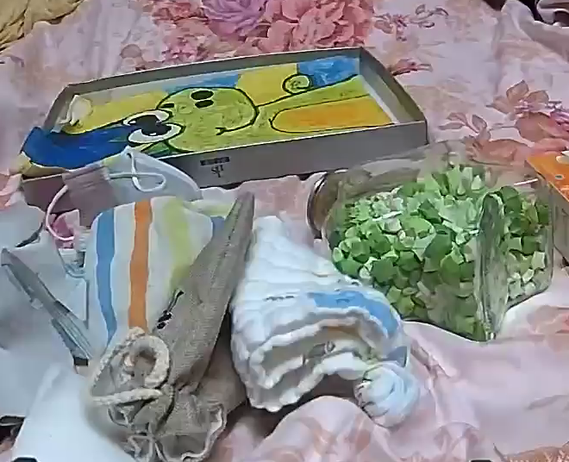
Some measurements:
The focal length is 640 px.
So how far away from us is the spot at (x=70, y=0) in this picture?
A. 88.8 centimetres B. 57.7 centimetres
A. 88.8 centimetres

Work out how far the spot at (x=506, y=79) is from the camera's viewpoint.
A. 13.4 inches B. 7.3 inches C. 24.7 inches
C. 24.7 inches

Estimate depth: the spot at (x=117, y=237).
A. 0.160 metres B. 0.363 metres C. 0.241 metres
B. 0.363 metres

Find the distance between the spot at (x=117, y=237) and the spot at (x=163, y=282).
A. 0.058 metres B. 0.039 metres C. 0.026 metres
A. 0.058 metres

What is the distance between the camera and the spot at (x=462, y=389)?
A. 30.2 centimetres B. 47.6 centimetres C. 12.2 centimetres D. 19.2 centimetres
A. 30.2 centimetres

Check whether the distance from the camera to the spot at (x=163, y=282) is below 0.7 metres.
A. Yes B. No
A. Yes

